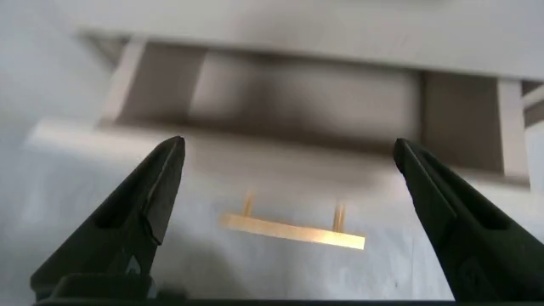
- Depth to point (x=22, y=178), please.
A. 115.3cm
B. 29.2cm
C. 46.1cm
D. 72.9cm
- D
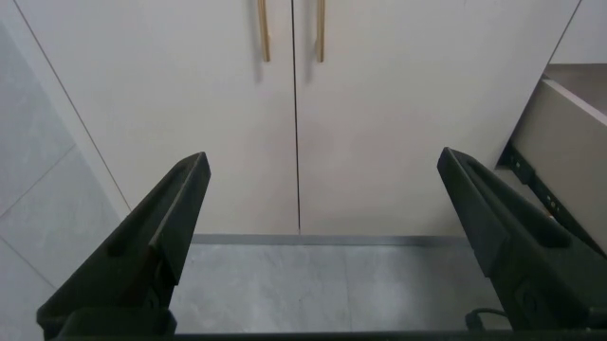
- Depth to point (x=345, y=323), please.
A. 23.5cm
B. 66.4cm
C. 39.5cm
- B
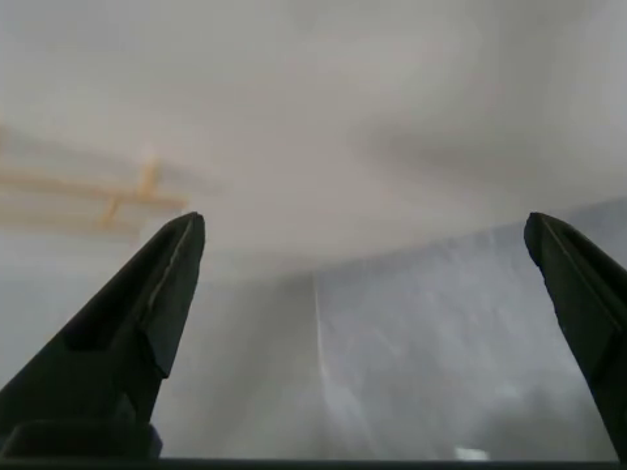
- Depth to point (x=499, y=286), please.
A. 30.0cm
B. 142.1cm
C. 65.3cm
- C
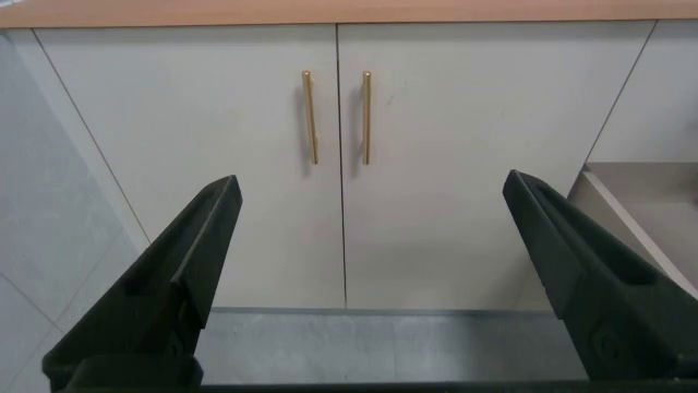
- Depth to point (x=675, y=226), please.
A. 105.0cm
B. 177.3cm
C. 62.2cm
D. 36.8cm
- C
